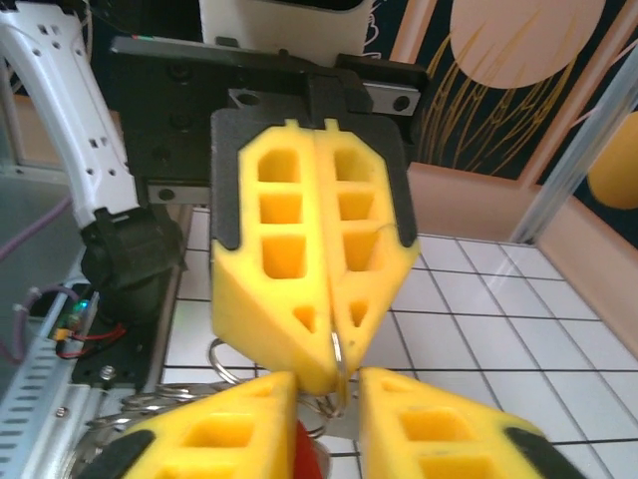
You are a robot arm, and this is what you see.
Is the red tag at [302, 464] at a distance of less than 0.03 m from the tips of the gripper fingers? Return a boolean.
true
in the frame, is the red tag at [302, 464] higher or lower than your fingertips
lower
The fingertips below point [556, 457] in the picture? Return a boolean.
false
